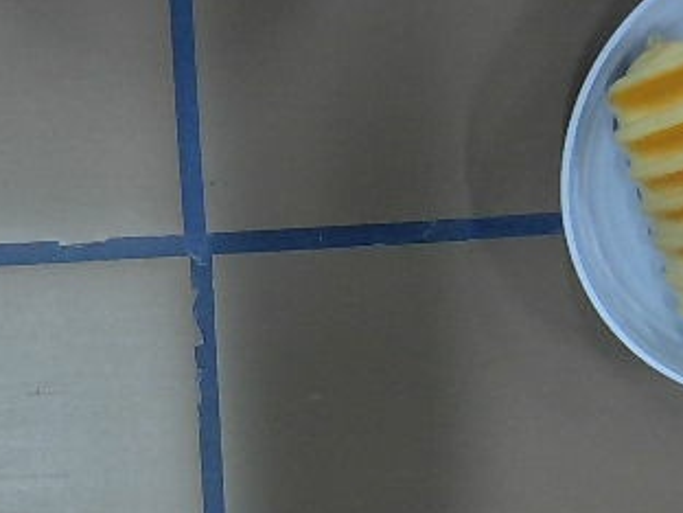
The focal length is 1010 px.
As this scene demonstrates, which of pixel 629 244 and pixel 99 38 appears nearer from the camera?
pixel 99 38

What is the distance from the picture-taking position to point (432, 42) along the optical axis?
0.460 metres

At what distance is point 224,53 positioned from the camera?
0.448 metres

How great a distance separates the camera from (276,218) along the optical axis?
46.0 centimetres

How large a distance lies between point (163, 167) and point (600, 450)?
243 mm

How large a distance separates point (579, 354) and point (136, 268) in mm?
208

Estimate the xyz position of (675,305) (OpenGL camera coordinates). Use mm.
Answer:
(148, -23, -476)

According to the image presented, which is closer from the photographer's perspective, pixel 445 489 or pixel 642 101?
pixel 642 101

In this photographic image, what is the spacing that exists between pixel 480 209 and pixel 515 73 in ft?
0.202

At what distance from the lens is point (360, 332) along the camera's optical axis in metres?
0.471

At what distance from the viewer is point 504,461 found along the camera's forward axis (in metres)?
0.487

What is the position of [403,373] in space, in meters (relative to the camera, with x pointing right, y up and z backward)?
(0.029, -0.054, -0.476)

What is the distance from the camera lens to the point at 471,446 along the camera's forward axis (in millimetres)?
484

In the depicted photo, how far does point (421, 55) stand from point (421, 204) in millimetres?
66

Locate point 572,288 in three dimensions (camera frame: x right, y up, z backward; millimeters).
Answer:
(105, -15, -482)

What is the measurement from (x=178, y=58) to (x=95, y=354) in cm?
13.9

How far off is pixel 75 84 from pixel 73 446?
6.53 inches

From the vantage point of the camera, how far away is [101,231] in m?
0.450

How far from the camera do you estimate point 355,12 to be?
17.86 inches

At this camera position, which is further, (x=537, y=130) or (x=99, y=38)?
(x=537, y=130)

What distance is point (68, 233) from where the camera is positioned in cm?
44.9
